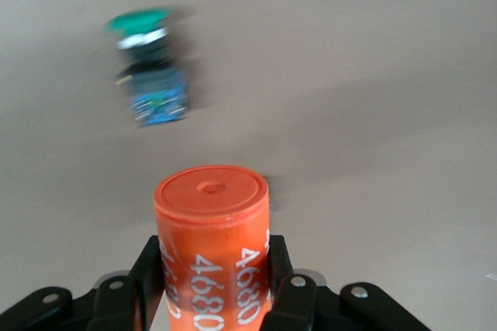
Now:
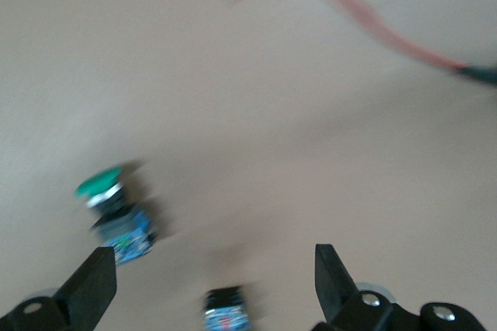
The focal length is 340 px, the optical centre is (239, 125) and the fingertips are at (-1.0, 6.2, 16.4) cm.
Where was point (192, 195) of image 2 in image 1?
[245, 66]
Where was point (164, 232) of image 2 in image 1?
[200, 101]
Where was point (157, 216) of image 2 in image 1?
[196, 80]
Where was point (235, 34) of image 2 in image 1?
out of view
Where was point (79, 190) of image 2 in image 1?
[114, 23]
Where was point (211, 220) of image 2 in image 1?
[258, 100]
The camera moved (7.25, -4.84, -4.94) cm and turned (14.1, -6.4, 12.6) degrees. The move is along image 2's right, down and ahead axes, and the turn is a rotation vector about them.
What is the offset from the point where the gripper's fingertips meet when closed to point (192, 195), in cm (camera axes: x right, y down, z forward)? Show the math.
In image 1: (245, 66)
Lens distortion: small
Corrected for the turn = (245, 66) rotated by (-14.1, 6.4, -12.6) degrees = (279, 146)
Shift in x = 279 - 192 = 87 px
Pixels from centre = 279 - 239 = 40 px
Depth = (focal length * move right - pixels from centre * move ahead) / shift = (340 * 7.25 - 40 * (-4.94)) / 87 = (2465 - (-197.6)) / 87 = 2662.6 / 87 = 30.6 cm
Right of the camera = (x - centre x) * depth / focal length = (192 - 239) * 30.6 / 340 = -4.2 cm
Down from the camera = (y - centre y) * depth / focal length = (195 - 125) * 30.6 / 340 = 6.3 cm
From the fingertips = (right, down, depth) - fingertips = (-4.2, 6.3, 30.6) - (-1.0, 6.2, 16.4) = (-3.2, 0.1, 14.2) cm
Between the fingers? no
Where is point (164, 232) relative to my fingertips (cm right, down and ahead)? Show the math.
In image 1: (200, 101)
Lens distortion: small
Corrected for the turn = (200, 101) rotated by (-14.1, 6.4, -12.6) degrees = (243, 190)
Shift in x = 243 - 164 = 79 px
Pixels from centre = 243 - 239 = 4 px
Depth = (focal length * move right - pixels from centre * move ahead) / shift = (340 * 7.25 - 4 * (-4.94)) / 79 = (2465 - (-19.76)) / 79 = 2484.76 / 79 = 31.5 cm
Right of the camera = (x - centre x) * depth / focal length = (164 - 239) * 31.5 / 340 = -6.9 cm
Down from the camera = (y - centre y) * depth / focal length = (232 - 125) * 31.5 / 340 = 9.9 cm
From the fingertips = (right, down, depth) - fingertips = (-6.9, 9.9, 31.5) - (-1.0, 6.2, 16.4) = (-5.9, 3.7, 15.1) cm
Between the fingers? no
